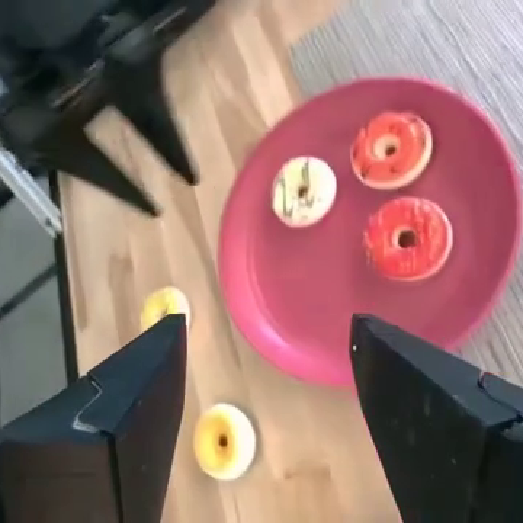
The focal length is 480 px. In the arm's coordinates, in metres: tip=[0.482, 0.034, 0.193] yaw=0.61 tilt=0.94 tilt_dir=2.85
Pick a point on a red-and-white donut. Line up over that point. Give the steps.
Red-and-white donut: at (407, 231)
Going straight down, the gripper lands at: (488, 383)
Error right in the image ≈ -0.024 m
Error up in the image ≈ 0.085 m
Image right, in the arm's axes = (cos(yaw), sin(yaw)) = (cos(0.61), sin(0.61)) = (0.820, 0.573)
Image up, in the arm's axes = (-sin(yaw), cos(yaw)) = (-0.573, 0.820)
Move = error right × image right + error up × image up = -0.024 × (0.820, 0.573) + 0.085 × (-0.573, 0.820) = (-0.068, 0.056) m
New position = tip + move = (0.482, 0.034) + (-0.068, 0.056) = (0.414, 0.090) m
Length of the move = √((-0.068)² + 0.056²) = 0.088 m
Already lined up (within 0.02 m)? 0.088 ≥ 0.02, so no
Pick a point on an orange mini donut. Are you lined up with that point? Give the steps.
Orange mini donut: at (391, 147)
Going straight down, the gripper lands at: (488, 383)
Error right in the image ≈ -0.028 m
Error up in the image ≈ 0.143 m
Image right, in the arm's axes = (cos(yaw), sin(yaw)) = (cos(0.61), sin(0.61)) = (0.820, 0.573)
Image up, in the arm's axes = (-sin(yaw), cos(yaw)) = (-0.573, 0.820)
Move = error right × image right + error up × image up = -0.028 × (0.820, 0.573) + 0.143 × (-0.573, 0.820) = (-0.105, 0.101) m
New position = tip + move = (0.482, 0.034) + (-0.105, 0.101) = (0.377, 0.135) m
Length of the move = √((-0.105)² + 0.101²) = 0.146 m
Lined up (within 0.02 m)? 0.146 ≥ 0.02, so no
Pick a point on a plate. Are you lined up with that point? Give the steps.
Plate: at (298, 278)
Going straight down, the gripper lands at: (488, 383)
Error right in the image ≈ -0.107 m
Error up in the image ≈ 0.075 m
Image right, in the arm's axes = (cos(yaw), sin(yaw)) = (cos(0.61), sin(0.61)) = (0.820, 0.573)
Image up, in the arm's axes = (-sin(yaw), cos(yaw)) = (-0.573, 0.820)
Move = error right × image right + error up × image up = -0.107 × (0.820, 0.573) + 0.075 × (-0.573, 0.820) = (-0.131, 0.000) m
New position = tip + move = (0.482, 0.034) + (-0.131, 0.000) = (0.351, 0.034) m
Length of the move = √((-0.131)² + 0.000²) = 0.131 m
Lined up (within 0.02 m)? 0.131 ≥ 0.02, so no
